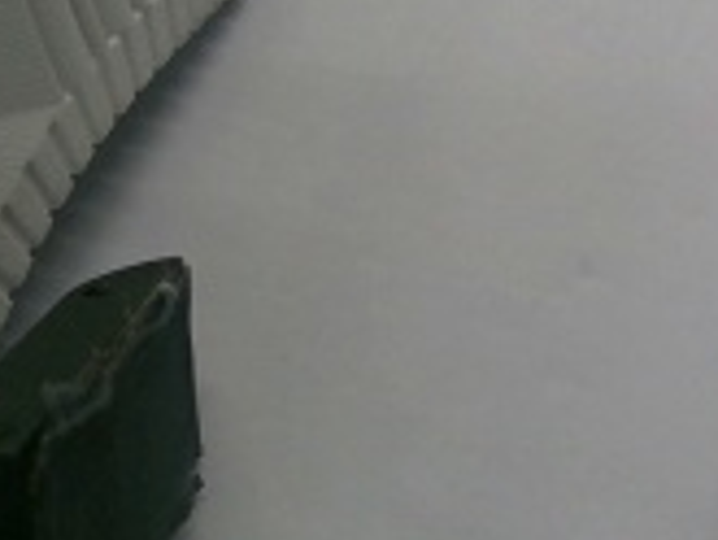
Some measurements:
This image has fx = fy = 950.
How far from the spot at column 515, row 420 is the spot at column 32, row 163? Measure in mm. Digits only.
59

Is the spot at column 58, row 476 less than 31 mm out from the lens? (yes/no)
No

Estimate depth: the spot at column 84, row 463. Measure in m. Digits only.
0.068

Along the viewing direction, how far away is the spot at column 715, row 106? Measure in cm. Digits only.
12.9

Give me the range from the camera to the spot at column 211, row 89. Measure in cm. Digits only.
13.9

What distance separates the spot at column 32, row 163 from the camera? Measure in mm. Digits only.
101

